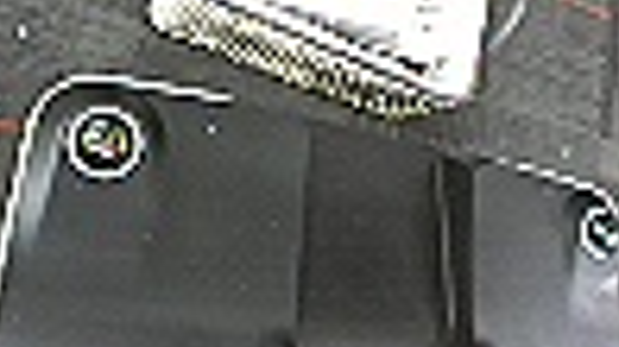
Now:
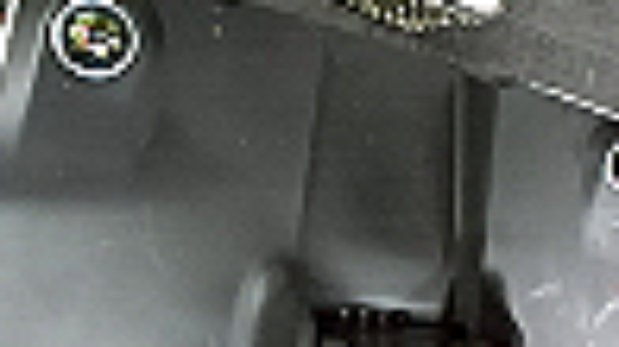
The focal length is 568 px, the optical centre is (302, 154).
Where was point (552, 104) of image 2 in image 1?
[524, 179]
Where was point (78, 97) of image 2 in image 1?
[90, 197]
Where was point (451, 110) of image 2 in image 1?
[432, 190]
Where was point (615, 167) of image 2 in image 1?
[591, 235]
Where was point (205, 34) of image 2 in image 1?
[202, 134]
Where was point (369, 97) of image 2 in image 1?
[355, 183]
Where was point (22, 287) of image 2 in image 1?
out of view
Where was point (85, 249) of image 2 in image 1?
[96, 339]
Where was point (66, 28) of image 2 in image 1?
[79, 135]
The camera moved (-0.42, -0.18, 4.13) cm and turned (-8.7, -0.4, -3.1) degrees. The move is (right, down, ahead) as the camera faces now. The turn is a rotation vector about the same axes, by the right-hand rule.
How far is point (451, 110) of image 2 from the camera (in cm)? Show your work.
Match in image 1: (432, 190)
Lens distortion: small
With the camera's turn undone = (432, 190) rotated by (8.7, 0.4, 3.1) degrees = (437, 111)
Shift in x = 437 − 451 = -14 px
Pixels from centre = 437 − 302 = 135 px
Depth = (focal length × move right − pixels from centre × move ahead) ÷ shift = (568 × (-0.42) − 135 × 4.13) ÷ (-14) = (-238.56 − 557.55) ÷ (-14) = -796.11 ÷ (-14) = 56.9 cm
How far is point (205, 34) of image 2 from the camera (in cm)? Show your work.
Match in image 1: (202, 134)
Lens distortion: small
With the camera's turn undone = (202, 134) rotated by (8.7, 0.4, 3.1) degrees = (208, 41)
Shift in y = 41 − 34 = 7 px, too small to triangulate
Depth by eye ≈ 42.1 cm
